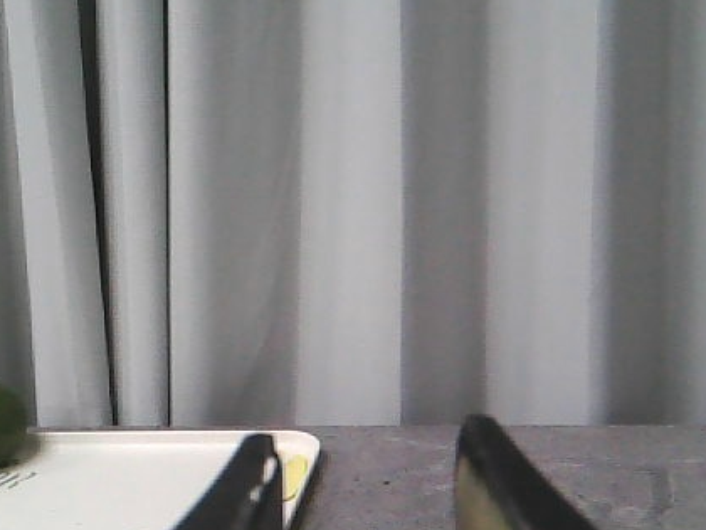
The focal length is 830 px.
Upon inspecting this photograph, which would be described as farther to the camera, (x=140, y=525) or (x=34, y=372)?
(x=34, y=372)

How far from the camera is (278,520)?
9.8 centimetres

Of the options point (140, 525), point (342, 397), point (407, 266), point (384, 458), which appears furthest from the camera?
point (342, 397)

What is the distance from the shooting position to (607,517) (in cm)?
57.3

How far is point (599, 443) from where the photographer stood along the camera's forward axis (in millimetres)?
696

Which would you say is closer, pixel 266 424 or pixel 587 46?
pixel 587 46

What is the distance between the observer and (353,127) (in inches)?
28.85

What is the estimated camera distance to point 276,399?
821 millimetres

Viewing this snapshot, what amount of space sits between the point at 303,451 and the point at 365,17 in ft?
1.212

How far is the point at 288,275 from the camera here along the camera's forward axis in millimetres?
796

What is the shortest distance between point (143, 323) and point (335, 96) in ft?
0.896

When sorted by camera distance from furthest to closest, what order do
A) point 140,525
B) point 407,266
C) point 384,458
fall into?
1. point 407,266
2. point 384,458
3. point 140,525

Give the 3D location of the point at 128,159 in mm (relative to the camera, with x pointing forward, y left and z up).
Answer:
(740, 200, 94)

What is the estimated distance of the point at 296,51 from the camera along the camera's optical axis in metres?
0.741

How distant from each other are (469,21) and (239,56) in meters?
0.204

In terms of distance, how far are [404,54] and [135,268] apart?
0.308 meters

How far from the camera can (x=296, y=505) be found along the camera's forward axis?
0.592 meters

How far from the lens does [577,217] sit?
2.367 feet

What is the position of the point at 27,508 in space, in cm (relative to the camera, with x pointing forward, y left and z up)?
(62.2, 24.1, -18.1)

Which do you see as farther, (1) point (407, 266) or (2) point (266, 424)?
(2) point (266, 424)

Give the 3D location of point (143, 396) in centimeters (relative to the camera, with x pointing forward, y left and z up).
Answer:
(78.4, 19.7, -12.3)

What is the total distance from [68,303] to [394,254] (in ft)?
0.990

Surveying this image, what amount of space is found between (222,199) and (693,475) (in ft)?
1.484
